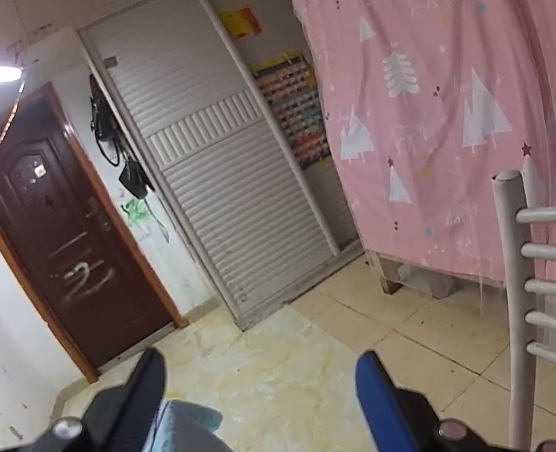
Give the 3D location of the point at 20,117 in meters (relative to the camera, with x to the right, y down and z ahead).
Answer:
(-1.819, -0.840, 2.121)

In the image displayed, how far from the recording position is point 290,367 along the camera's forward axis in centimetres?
158.8

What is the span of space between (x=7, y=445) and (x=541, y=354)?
2.230 meters

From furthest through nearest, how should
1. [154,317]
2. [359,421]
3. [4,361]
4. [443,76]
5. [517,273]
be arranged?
[154,317], [4,361], [359,421], [443,76], [517,273]

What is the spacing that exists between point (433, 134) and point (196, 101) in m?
1.305

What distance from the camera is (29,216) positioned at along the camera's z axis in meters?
2.206

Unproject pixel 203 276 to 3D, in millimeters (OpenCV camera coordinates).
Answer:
(-417, 280, 2049)

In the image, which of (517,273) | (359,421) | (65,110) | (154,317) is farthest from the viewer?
(154,317)

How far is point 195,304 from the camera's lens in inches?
104.42

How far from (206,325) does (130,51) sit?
1.816m

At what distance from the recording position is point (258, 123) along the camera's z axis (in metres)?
2.075

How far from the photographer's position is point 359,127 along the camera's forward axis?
1441 mm

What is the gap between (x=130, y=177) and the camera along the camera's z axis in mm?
1850

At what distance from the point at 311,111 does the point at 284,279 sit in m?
1.048

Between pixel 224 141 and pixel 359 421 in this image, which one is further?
pixel 224 141

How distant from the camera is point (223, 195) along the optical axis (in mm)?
2029

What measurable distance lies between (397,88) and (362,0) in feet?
1.178

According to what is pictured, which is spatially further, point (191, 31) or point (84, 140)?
point (84, 140)

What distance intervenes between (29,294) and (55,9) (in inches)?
74.38

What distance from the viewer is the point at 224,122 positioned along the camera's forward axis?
2.005 meters

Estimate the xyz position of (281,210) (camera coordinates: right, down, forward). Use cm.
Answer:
(2.1, -9.3, 215.6)

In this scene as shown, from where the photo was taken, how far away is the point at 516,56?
0.750m

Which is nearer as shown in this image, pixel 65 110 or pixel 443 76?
pixel 443 76
